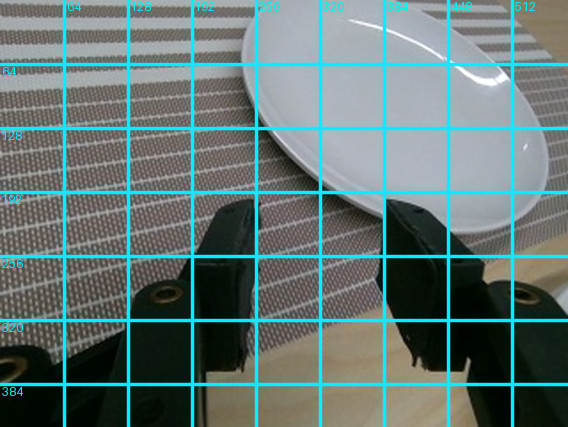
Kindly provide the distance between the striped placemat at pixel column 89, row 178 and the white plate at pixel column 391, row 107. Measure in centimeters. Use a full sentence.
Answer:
Taking depth into account, the striped placemat at pixel column 89, row 178 and the white plate at pixel column 391, row 107 are 18.6 cm apart.
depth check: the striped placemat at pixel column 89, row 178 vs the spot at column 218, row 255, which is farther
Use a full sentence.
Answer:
Comparing the spot at column 218, row 255 and the striped placemat at pixel column 89, row 178, the more distant object is the striped placemat at pixel column 89, row 178.
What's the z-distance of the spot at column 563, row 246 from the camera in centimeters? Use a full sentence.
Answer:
Relative to the camera, the spot at column 563, row 246 sits at a depth of 23.6 cm.
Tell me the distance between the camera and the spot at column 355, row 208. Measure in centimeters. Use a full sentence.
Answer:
The distance from the camera to the spot at column 355, row 208 is 20.5 cm.
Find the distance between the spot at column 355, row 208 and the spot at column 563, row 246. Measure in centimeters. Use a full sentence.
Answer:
Measured point to point, the spot at column 355, row 208 and the spot at column 563, row 246 are 14.1 cm apart.
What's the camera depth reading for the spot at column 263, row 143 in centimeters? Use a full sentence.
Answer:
The camera is separated from the spot at column 263, row 143 by 21.1 cm.
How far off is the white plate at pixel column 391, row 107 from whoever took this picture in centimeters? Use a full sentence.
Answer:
The white plate at pixel column 391, row 107 has a depth from the camera of 25.4 cm.
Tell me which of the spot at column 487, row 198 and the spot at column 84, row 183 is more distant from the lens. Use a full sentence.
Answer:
Of the spot at column 487, row 198 and the spot at column 84, row 183, the more remote from the camera is the spot at column 487, row 198.
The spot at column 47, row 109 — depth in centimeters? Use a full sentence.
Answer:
From the viewpoint of this photo, the spot at column 47, row 109 is 18.5 cm away.
